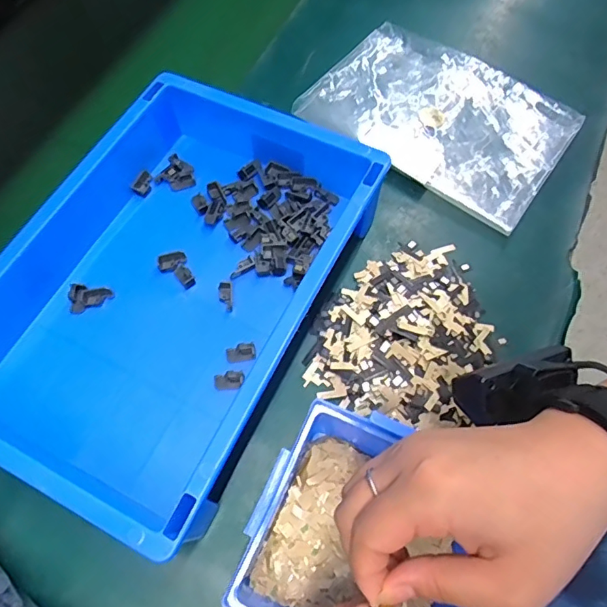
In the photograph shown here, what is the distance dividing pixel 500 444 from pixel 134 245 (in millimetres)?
312

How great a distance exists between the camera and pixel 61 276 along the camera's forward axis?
391mm

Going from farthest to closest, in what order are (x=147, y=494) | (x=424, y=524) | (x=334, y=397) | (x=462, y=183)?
(x=462, y=183), (x=334, y=397), (x=147, y=494), (x=424, y=524)

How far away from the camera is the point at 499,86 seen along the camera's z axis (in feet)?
1.58

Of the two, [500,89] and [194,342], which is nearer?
[194,342]

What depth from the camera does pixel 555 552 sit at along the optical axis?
7.50 inches

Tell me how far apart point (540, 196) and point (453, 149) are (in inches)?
3.49

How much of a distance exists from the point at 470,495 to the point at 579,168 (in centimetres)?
38.5

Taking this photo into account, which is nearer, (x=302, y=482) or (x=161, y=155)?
(x=302, y=482)

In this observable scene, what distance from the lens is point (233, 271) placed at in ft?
1.27

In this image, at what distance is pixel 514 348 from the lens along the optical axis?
0.38 meters

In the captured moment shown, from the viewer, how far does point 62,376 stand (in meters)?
0.35

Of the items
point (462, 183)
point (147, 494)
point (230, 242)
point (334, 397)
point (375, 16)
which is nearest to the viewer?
point (147, 494)

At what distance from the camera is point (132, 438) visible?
337mm

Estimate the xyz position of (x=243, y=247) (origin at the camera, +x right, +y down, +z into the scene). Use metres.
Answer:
(-0.048, -0.045, 0.395)

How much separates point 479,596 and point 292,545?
0.14 meters

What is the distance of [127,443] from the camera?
33.5cm

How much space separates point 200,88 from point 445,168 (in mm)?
225

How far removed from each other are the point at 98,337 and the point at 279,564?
0.20 metres

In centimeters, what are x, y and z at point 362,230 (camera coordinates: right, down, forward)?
(5.0, -6.2, 41.5)

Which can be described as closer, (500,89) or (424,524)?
(424,524)

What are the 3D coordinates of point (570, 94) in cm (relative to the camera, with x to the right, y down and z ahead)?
(29.7, -23.3, 54.7)

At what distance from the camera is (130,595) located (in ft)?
1.02
